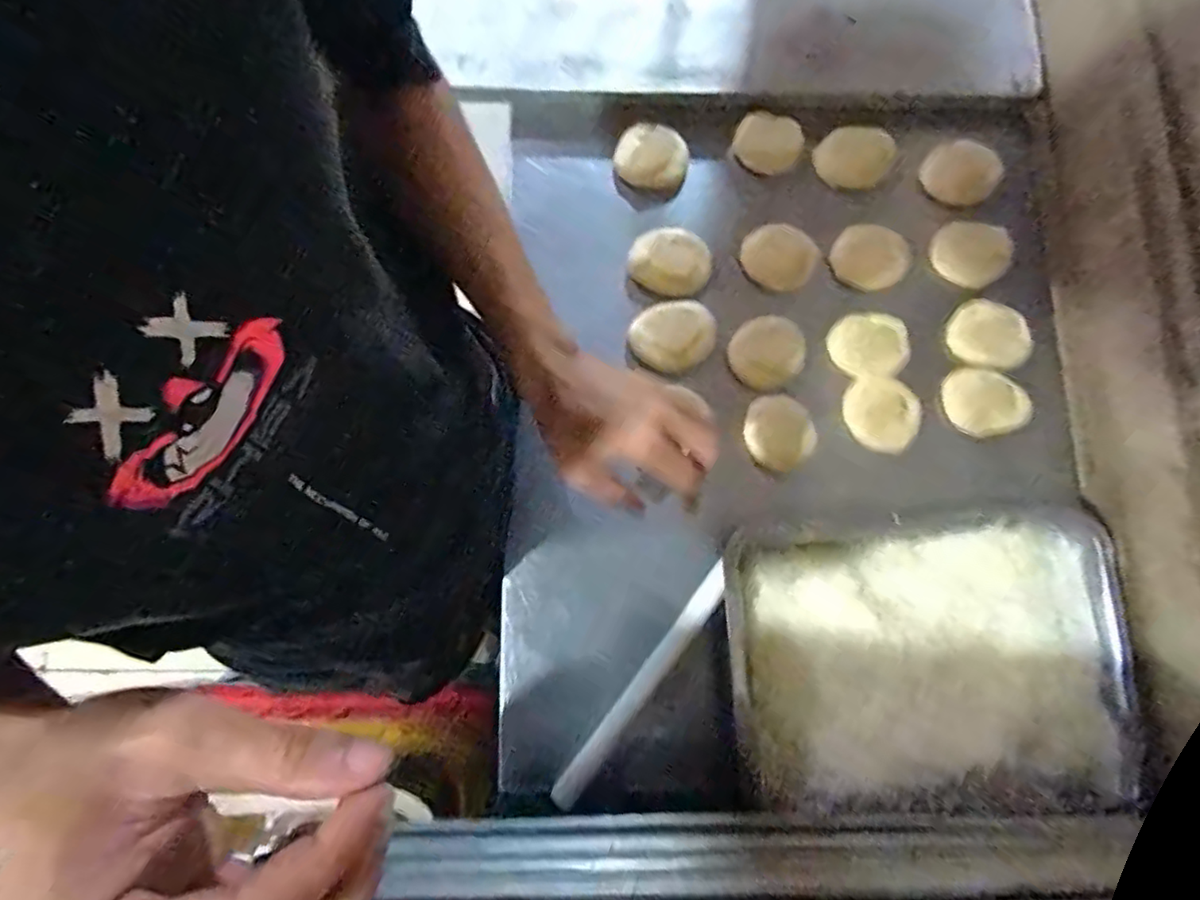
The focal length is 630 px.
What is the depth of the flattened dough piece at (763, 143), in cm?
66.4
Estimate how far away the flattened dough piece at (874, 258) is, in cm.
64.9
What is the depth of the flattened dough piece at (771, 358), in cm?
61.8
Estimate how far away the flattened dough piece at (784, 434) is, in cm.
60.4
